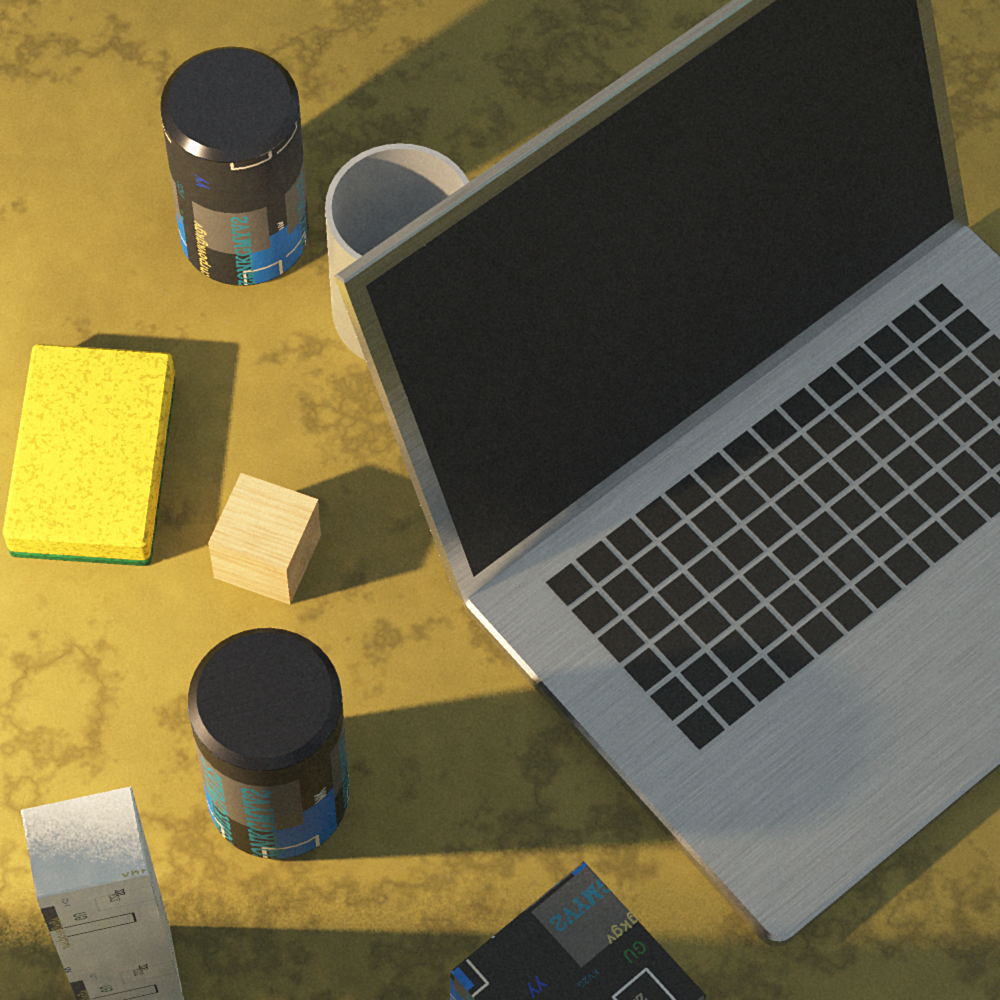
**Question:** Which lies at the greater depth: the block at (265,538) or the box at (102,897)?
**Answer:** the block

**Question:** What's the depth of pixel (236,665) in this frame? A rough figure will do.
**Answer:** approximately 4 feet

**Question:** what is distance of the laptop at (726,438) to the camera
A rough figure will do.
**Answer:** approximately 5 feet

